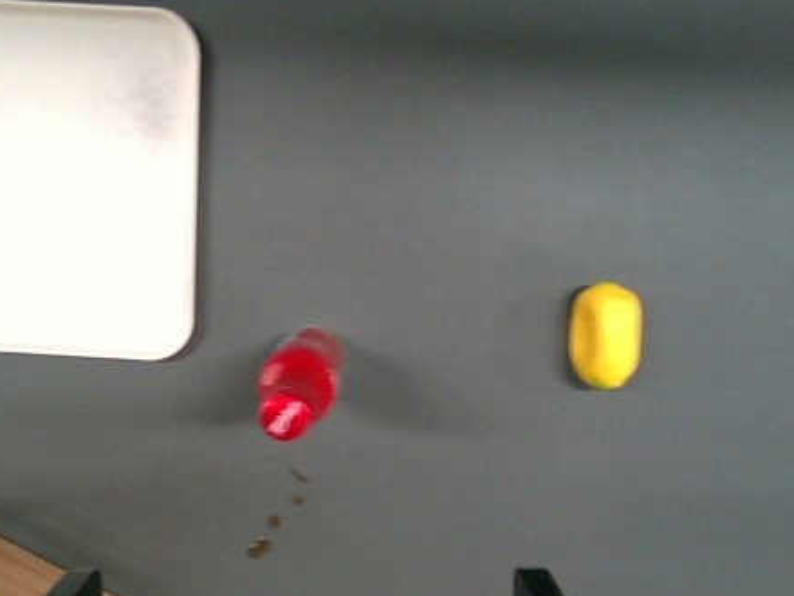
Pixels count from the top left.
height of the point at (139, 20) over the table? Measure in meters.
~0.000 m.
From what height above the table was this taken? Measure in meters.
~0.556 m.
